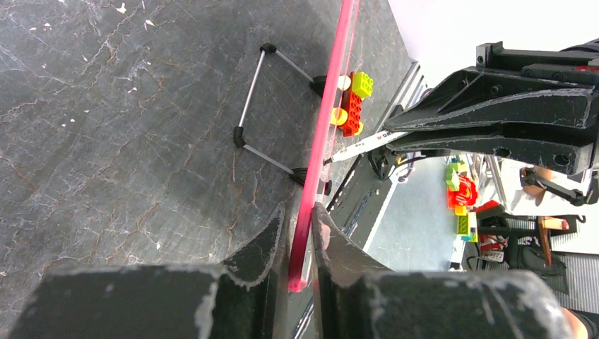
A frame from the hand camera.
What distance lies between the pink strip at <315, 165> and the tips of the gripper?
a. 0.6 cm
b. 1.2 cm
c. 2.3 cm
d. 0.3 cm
c
